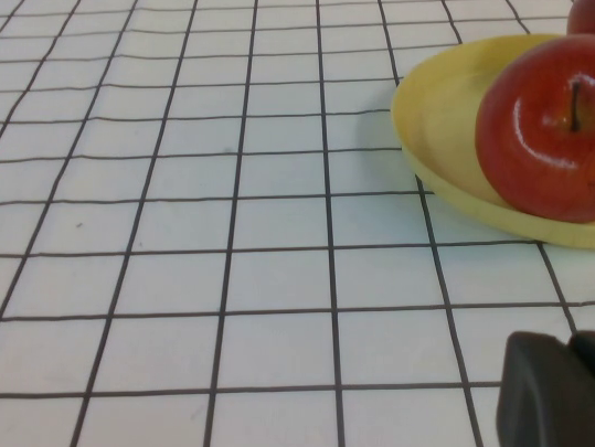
Could you estimate how far pixel (147, 157) is from the camera, in mm? Roughly is fine. 369
Could you estimate how far pixel (66, 360) is from the camera, in mm? Roughly is fine. 265
Could you estimate how far pixel (223, 423) is from the camera, in mm? Roughly is fine. 240
Could you estimate how far pixel (303, 209) is from the camera, in mm? Roughly is fine. 328
